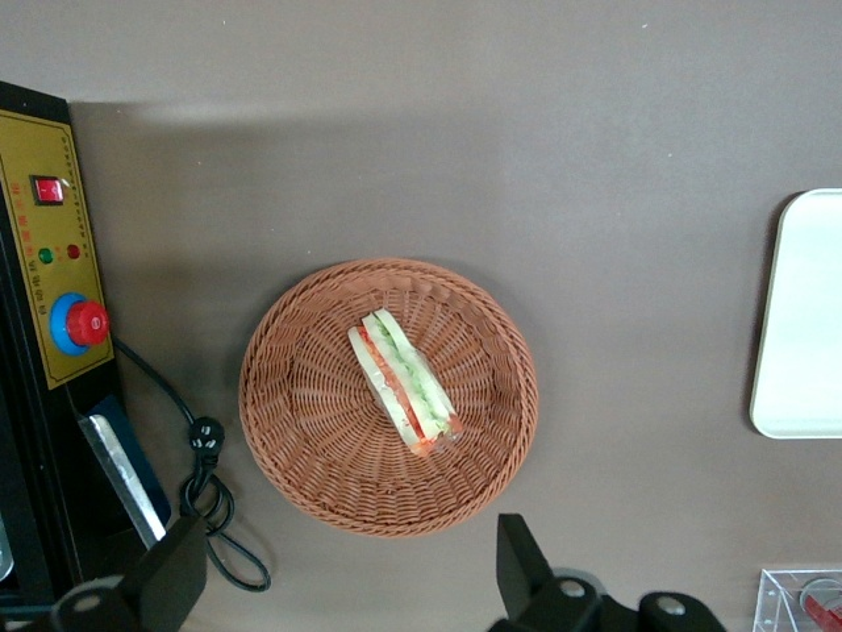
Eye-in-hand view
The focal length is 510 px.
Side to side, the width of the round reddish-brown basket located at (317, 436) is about 29 centimeters.
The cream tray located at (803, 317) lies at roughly 53 centimeters from the camera.
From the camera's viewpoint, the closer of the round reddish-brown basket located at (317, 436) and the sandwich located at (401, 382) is the sandwich.
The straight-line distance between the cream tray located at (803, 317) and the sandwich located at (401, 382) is 43 centimeters.
